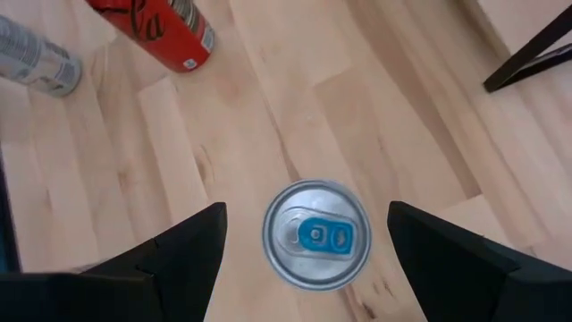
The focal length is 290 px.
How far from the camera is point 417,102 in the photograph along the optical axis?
0.26m

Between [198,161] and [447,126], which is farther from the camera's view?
[198,161]

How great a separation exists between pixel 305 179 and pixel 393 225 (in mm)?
169

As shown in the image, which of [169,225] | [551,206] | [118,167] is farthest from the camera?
[118,167]

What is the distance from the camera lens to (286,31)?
11.80 inches

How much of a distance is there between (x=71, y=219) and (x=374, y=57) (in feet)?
1.21

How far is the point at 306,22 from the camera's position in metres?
0.30

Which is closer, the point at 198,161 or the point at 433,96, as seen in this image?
the point at 433,96

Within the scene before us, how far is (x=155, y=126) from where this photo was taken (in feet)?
1.04

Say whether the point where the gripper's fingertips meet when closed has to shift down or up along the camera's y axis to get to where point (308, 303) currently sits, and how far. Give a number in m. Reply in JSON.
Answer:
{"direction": "down", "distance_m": 0.107}

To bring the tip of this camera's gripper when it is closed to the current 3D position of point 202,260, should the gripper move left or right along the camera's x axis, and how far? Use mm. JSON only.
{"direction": "left", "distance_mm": 33}

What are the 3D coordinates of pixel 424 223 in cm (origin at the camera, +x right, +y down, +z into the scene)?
(4.1, 1.8, 8.5)

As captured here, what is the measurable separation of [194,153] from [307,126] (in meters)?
0.12

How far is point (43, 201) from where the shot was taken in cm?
33.6

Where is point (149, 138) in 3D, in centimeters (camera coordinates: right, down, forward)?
(-14.8, -2.7, 31.7)

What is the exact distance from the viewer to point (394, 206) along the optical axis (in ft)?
0.34

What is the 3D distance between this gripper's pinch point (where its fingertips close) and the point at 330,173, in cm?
16.4

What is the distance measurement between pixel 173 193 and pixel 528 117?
0.33 m

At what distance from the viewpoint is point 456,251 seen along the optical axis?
72 mm

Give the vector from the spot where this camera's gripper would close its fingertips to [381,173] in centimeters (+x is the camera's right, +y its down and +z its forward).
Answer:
(7.7, -0.9, 15.1)

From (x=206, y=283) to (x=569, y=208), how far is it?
0.939 feet

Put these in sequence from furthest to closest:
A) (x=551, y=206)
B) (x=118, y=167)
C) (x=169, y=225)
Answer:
(x=118, y=167)
(x=169, y=225)
(x=551, y=206)

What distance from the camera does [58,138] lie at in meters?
0.34

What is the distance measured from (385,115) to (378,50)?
65mm

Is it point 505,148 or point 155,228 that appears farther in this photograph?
point 155,228

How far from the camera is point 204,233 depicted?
80mm

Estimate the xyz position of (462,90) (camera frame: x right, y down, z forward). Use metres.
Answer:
(0.159, -0.064, 0.256)
